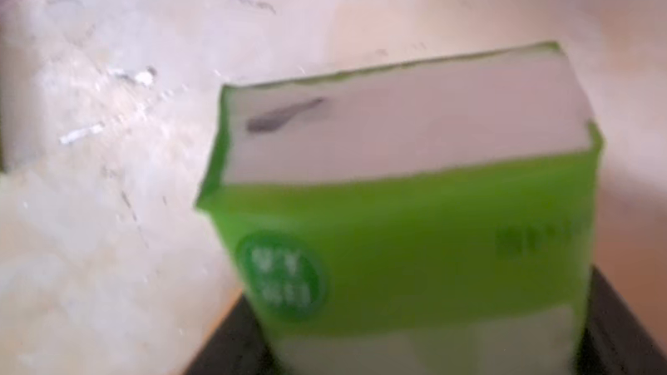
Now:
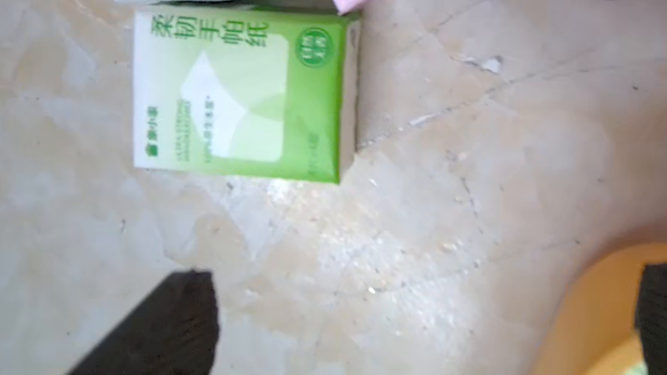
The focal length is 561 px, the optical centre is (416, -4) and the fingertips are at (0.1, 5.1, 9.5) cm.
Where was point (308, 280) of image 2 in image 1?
out of view
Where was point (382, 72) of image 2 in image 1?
[25, 88]
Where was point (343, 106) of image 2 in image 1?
out of view
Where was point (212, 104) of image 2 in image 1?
out of view
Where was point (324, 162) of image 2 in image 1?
out of view
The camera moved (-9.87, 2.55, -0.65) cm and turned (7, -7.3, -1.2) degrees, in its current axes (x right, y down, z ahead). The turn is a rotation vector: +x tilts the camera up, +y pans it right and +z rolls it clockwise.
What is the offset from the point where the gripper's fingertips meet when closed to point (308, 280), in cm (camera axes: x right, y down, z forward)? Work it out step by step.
Match in image 1: out of view, so can't triangulate
Depth ~ 21.5 cm
Right of the camera ~ -4.2 cm
Down from the camera ~ 10.2 cm
From the fingertips = (right, down, depth) - fingertips = (-4.2, 10.2, 21.5) - (0.1, 5.1, 9.5) = (-4.3, 5.1, 12.0) cm
Between the fingers? no
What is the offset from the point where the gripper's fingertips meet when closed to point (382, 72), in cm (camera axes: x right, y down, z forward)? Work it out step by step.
Match in image 1: (25, 88)
Lens distortion: small
With the camera's turn undone = (25, 88) rotated by (-7, 7.3, 1.2) degrees = (112, 143)
Disparity in x = 112 - 382 = -270 px
Pixels from centre = 112 - 416 = -304 px
Depth = (focal length * move right - pixels from centre * move ahead) / disparity = (561 * (-9.87) - (-304) * (-0.65)) / (-270) = (-5537.07 - 197.6) / (-270) = -5734.67 / (-270) = 21.2 cm
Right of the camera ~ -1.3 cm
Down from the camera ~ 2.7 cm
From the fingertips = (right, down, depth) - fingertips = (-1.3, 2.7, 21.2) - (0.1, 5.1, 9.5) = (-1.4, -2.4, 11.7) cm
Between the fingers? no
